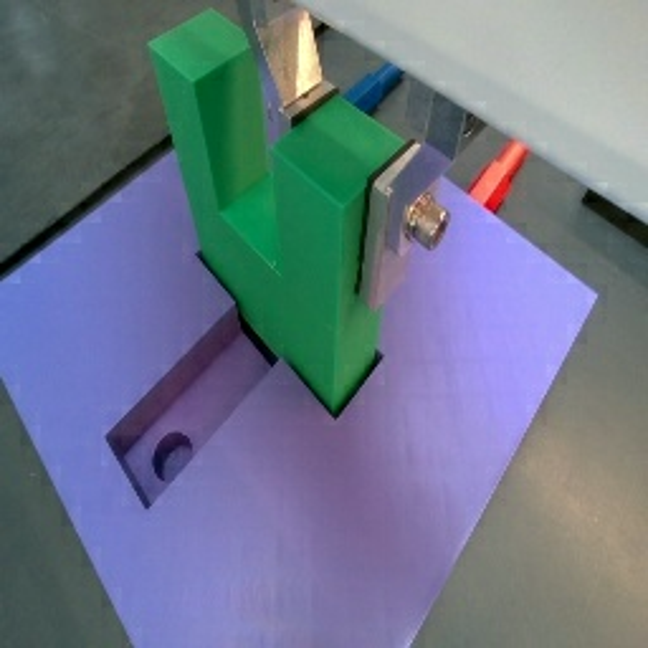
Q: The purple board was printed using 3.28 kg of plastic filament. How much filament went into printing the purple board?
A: The purple board took 3.28 kg of plastic filament to print.
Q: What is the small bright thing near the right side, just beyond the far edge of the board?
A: A red, rod-like object
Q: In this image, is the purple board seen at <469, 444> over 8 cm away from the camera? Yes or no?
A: yes
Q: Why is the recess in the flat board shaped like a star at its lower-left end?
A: It isn't; that end is squared off
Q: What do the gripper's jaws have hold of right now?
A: A green U-shaped block
